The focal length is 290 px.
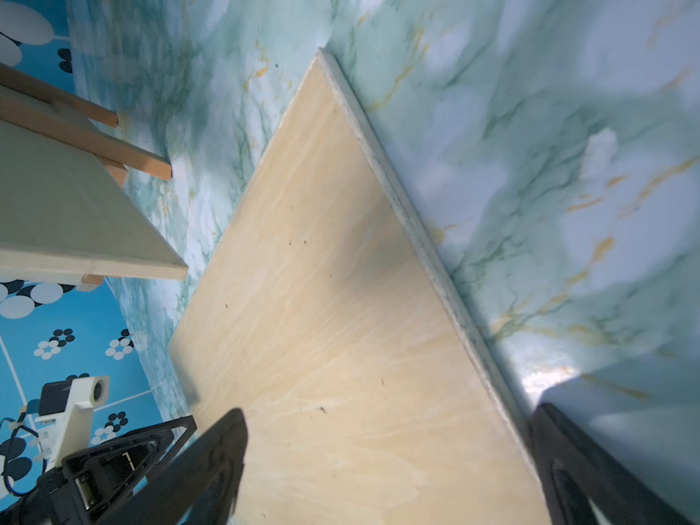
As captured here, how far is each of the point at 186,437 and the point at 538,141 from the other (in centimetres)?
44.6

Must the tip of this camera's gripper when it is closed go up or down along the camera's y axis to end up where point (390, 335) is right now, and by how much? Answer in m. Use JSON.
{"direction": "up", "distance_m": 0.021}

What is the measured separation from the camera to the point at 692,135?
0.178ft

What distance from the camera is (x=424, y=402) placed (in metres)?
0.116

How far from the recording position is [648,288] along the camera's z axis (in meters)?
0.064

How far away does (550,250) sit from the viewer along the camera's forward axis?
0.077m

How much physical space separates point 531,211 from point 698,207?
3.3 centimetres

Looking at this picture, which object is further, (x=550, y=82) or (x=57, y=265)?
(x=57, y=265)

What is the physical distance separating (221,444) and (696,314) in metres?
0.123

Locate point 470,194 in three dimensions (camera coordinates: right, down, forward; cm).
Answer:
(3.9, -2.0, 9.1)

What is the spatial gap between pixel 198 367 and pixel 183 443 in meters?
0.127

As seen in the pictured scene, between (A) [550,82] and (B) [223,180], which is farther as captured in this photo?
(B) [223,180]

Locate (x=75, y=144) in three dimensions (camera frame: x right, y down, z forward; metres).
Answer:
(-0.199, -0.081, 0.239)

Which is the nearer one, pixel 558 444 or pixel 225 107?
pixel 558 444

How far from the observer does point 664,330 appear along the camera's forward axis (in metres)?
0.063

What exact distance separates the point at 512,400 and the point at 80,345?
886mm

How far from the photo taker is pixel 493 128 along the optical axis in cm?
8.2

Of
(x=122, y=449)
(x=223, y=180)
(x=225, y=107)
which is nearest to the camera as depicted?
(x=225, y=107)

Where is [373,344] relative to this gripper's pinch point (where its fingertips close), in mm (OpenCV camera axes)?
(0, -16, 34)

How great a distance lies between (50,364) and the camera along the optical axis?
0.676 meters

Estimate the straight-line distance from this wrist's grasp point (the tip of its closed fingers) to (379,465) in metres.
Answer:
0.069

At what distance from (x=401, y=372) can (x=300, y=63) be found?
0.439 ft

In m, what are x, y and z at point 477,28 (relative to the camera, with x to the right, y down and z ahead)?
(0.037, -0.063, 0.080)

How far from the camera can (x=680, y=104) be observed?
0.179 ft

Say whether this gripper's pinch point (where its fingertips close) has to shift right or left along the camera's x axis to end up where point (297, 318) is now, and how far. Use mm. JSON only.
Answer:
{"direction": "left", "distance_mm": 39}

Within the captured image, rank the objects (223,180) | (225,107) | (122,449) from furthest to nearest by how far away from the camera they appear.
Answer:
(122,449) > (223,180) > (225,107)

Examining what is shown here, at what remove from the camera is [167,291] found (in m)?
0.371
